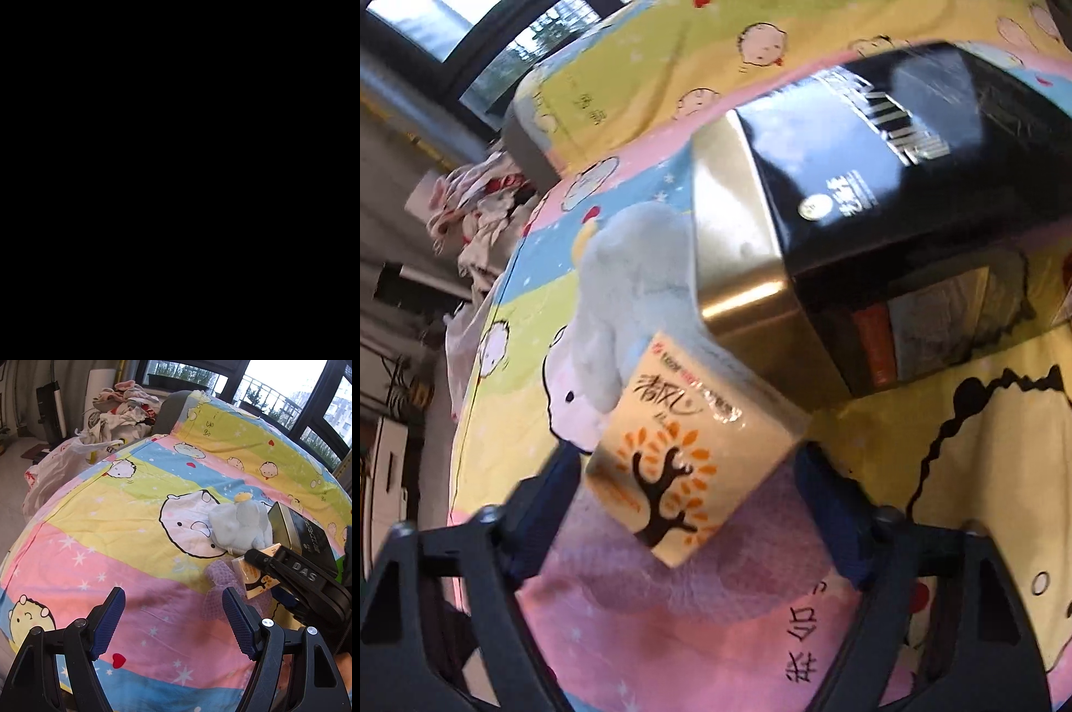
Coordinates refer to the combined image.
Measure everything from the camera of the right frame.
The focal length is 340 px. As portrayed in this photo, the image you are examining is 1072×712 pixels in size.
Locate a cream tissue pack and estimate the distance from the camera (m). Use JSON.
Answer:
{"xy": [684, 438], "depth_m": 0.092}

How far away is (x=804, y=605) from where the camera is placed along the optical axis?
0.11m

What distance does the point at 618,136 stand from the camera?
41.3cm

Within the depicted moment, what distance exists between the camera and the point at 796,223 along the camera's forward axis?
78 millimetres

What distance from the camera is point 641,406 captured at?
0.319 feet

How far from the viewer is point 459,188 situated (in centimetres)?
43.5

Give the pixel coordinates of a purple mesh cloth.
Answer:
(689, 603)

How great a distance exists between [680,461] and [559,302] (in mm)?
246

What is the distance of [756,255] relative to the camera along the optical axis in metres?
0.08

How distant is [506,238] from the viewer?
51.4 centimetres

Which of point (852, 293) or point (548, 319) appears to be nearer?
point (852, 293)

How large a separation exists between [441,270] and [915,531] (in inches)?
56.47

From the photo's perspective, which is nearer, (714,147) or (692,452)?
(692,452)

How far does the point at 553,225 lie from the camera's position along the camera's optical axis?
37.0 cm

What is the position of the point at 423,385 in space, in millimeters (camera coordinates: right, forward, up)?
(-1815, 1497, -180)

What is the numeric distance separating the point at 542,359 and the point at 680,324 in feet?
0.61

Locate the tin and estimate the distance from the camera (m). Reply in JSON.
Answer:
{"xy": [881, 181], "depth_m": 0.068}

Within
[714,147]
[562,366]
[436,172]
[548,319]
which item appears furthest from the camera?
[436,172]

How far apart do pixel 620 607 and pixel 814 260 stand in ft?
0.62

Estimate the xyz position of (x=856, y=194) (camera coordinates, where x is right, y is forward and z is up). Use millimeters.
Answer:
(35, 71, 40)
